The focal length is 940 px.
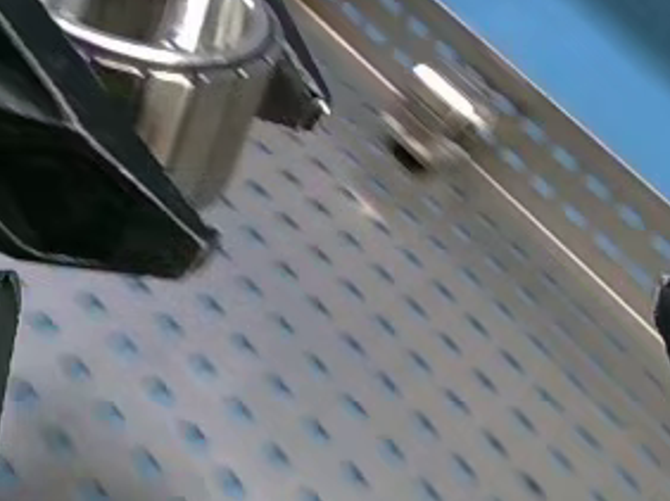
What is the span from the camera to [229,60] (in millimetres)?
107

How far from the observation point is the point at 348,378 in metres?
0.26

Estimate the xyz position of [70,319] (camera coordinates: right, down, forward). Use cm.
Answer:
(-6.8, 1.8, 23.5)

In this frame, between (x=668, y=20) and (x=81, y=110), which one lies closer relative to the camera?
(x=81, y=110)

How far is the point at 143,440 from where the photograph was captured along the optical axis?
222 millimetres

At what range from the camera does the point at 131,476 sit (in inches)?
8.45

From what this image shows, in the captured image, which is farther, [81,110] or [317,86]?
[317,86]

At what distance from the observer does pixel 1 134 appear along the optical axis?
0.282ft

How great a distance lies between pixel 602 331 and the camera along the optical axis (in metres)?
0.32

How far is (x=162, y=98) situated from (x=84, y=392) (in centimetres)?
14.1

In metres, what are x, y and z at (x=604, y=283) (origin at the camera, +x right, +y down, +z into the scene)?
(0.092, 0.011, 0.336)

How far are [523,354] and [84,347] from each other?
13.7 cm

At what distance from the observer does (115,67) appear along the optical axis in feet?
0.31

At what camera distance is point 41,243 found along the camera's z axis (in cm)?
9.5

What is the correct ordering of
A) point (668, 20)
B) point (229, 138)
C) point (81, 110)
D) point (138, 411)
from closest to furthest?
point (81, 110) < point (229, 138) < point (138, 411) < point (668, 20)

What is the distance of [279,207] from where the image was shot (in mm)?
296

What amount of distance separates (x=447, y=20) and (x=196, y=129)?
0.841 ft

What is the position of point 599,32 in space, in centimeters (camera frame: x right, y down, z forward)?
(12.9, -10.8, 47.1)

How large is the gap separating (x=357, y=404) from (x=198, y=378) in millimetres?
45

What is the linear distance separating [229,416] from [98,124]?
0.16 metres

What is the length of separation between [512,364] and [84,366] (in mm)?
132

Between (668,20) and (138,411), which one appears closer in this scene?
(138,411)

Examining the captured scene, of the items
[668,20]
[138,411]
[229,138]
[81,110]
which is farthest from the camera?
[668,20]
